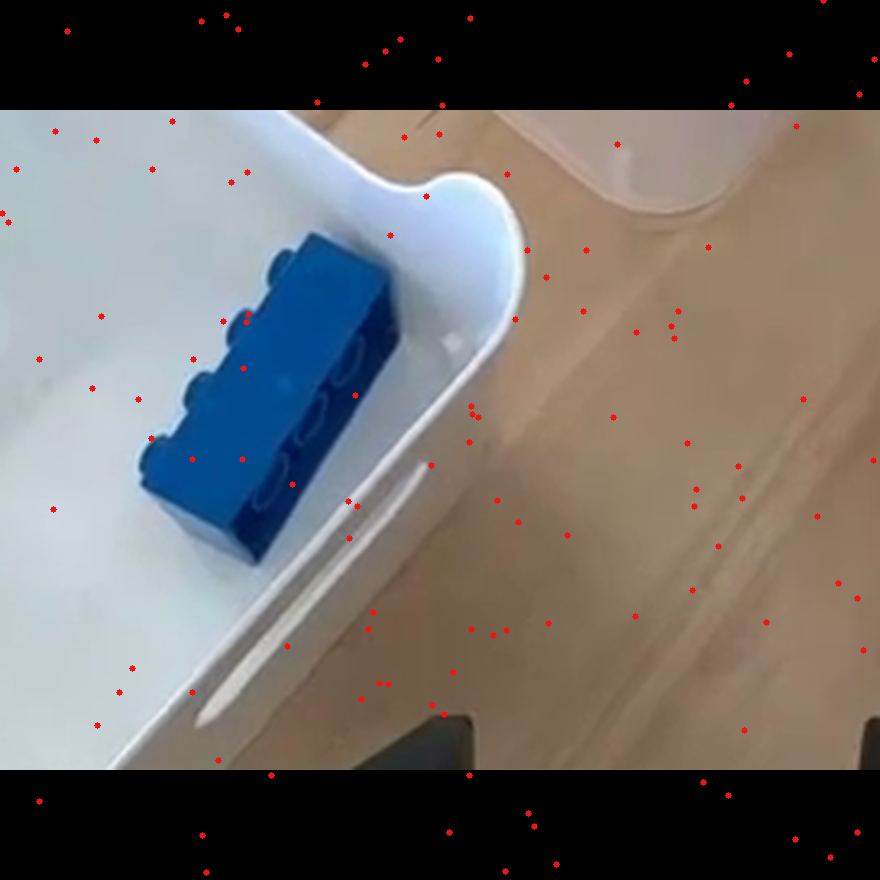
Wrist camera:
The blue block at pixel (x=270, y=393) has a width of 2.8 centimetres.
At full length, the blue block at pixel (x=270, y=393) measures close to 6.5 centimetres.
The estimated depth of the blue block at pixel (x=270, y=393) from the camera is 21.1 centimetres.
